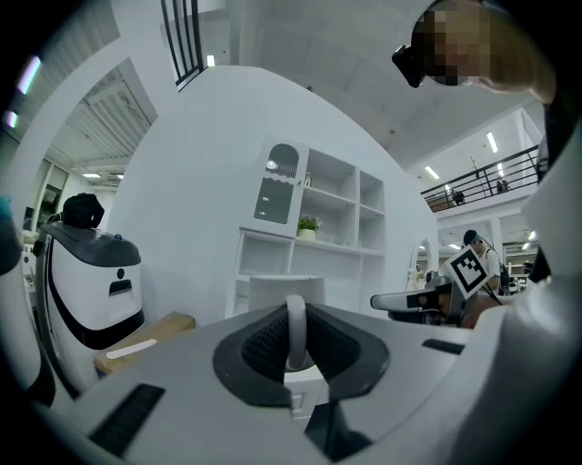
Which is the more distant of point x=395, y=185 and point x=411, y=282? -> point x=395, y=185
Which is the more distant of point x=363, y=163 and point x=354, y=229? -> point x=363, y=163
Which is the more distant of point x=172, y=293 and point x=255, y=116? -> point x=255, y=116
